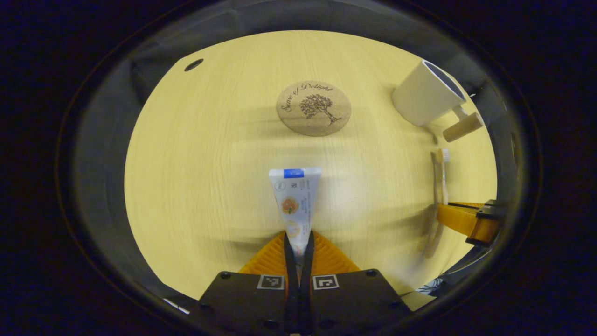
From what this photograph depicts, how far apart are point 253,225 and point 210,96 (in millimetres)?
205

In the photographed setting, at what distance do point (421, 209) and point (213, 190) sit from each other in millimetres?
262

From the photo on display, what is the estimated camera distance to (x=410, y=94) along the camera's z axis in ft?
0.395

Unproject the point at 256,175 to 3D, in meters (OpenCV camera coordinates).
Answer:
(-0.043, 0.007, 0.147)

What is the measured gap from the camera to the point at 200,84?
0.170 metres

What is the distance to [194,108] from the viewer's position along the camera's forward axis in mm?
161

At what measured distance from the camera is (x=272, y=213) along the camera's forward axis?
5.55 inches

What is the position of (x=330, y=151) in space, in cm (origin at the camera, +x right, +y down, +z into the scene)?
(3.3, -2.1, 15.2)

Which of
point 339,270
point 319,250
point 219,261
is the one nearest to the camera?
point 339,270

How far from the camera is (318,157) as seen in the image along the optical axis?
0.151 metres

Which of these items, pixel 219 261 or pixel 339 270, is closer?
pixel 339 270

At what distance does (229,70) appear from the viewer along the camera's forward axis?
6.85 inches

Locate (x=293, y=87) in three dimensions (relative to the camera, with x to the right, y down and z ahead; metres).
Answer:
(-0.007, -0.121, 0.165)

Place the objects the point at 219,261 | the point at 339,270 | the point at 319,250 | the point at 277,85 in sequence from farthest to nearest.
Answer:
the point at 277,85, the point at 219,261, the point at 319,250, the point at 339,270

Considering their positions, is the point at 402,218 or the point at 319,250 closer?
the point at 319,250

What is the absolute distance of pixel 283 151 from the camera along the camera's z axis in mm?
152

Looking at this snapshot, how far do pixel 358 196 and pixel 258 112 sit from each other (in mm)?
156

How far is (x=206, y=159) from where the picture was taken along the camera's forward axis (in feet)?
0.487

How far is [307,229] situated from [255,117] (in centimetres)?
14.5

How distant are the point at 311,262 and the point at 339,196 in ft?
0.266

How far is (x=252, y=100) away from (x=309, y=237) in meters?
0.188

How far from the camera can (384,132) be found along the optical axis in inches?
6.20
